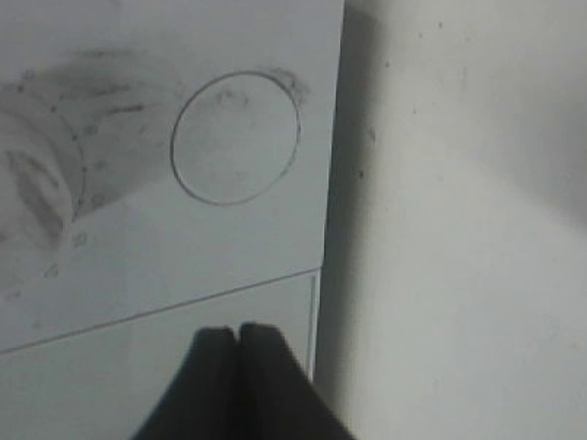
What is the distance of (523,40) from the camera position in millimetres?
157

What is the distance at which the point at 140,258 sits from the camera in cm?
18.7

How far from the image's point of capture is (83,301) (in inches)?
7.27

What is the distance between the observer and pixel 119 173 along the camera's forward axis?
0.565 feet

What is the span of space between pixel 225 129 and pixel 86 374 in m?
0.077

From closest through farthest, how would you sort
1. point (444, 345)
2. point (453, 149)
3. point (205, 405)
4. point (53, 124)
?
point (205, 405) < point (53, 124) < point (453, 149) < point (444, 345)

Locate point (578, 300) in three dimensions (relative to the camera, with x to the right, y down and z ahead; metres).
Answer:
(0.058, 0.016, 0.158)

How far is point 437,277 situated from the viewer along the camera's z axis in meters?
0.200

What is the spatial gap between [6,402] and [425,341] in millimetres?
115

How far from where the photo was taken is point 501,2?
6.30 inches

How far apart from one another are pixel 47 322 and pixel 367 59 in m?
0.113

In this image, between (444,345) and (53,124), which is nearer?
(53,124)

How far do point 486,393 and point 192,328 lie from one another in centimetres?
8.0

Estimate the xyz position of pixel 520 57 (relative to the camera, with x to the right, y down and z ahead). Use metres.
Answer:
(0.048, -0.034, 0.158)

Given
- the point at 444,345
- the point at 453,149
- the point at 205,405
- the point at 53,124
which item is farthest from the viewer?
the point at 444,345

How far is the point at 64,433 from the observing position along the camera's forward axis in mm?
203

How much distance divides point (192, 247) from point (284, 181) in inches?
1.20

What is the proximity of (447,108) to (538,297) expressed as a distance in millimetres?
49

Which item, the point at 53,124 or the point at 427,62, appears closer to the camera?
the point at 53,124

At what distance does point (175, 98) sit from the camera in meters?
0.170

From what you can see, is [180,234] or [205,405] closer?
[205,405]

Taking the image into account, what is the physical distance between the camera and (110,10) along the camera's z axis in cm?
15.4

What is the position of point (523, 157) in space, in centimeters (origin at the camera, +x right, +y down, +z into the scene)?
(5.0, -1.4, 16.3)
